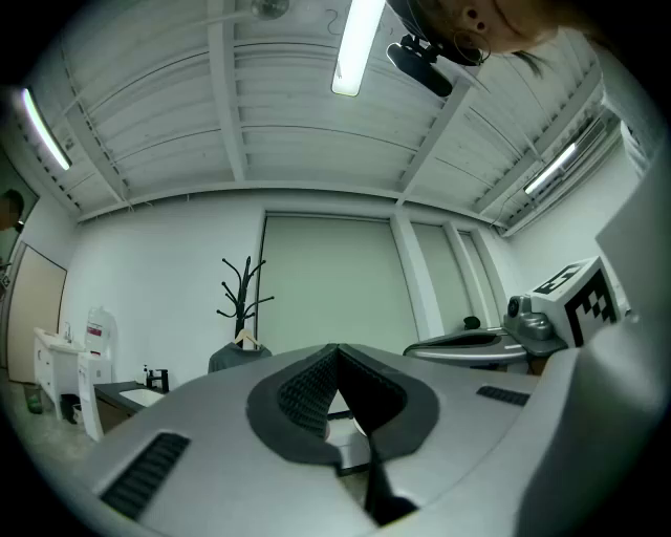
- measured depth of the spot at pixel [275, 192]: 1.75 meters
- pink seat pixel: No pink seat in view
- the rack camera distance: 0.96 meters
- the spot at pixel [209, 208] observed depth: 1.49 meters
